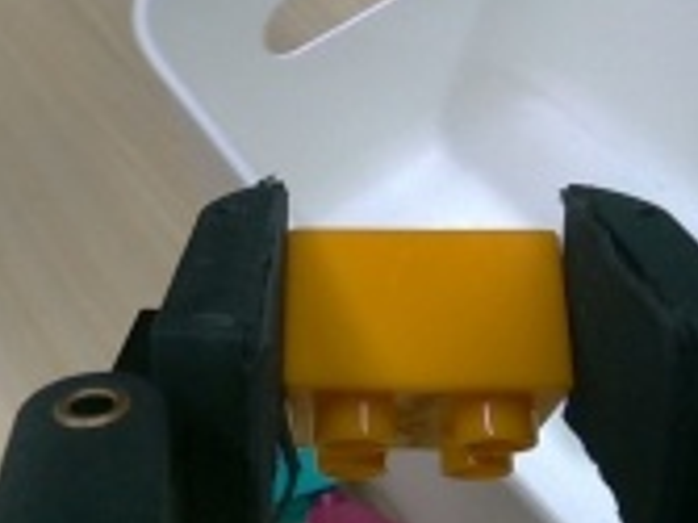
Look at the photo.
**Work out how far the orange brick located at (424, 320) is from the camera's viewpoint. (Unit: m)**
0.094 m

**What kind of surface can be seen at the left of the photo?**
It is a light brown surface that looks like wood.

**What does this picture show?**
A dark two-fingered gripper is holding an orange-yellow toy brick with its studs pointing down the image, in front of a white container, with bits of teal and pink visible below.

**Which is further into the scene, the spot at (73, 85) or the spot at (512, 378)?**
the spot at (73, 85)

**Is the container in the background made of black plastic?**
No, the container is white.

